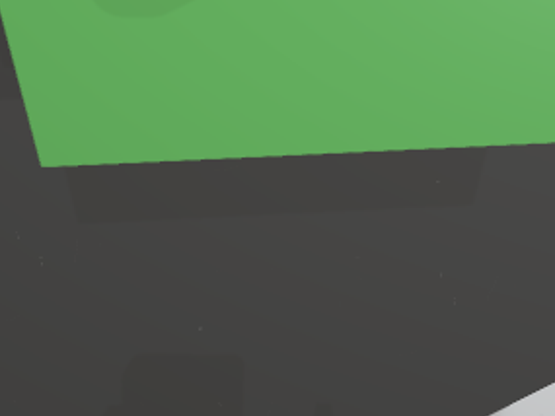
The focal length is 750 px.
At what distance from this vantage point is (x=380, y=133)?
0.924 feet

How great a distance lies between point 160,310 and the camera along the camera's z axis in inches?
17.98

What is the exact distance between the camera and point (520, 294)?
0.442 m

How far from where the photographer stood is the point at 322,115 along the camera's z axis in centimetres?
27.8

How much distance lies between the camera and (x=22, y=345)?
47.5cm

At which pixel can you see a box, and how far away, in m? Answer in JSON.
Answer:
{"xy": [295, 6], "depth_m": 0.255}
